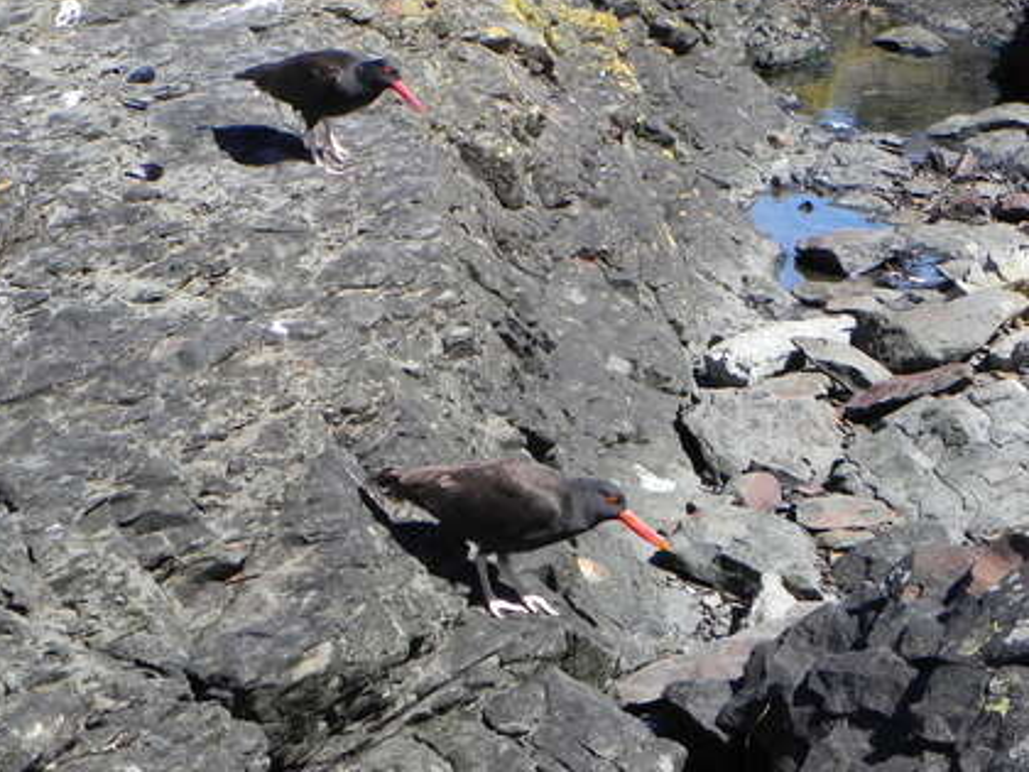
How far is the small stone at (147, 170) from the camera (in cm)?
866.4
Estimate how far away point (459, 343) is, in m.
8.297
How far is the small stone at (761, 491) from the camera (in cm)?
1009.4
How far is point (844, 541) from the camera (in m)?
9.562
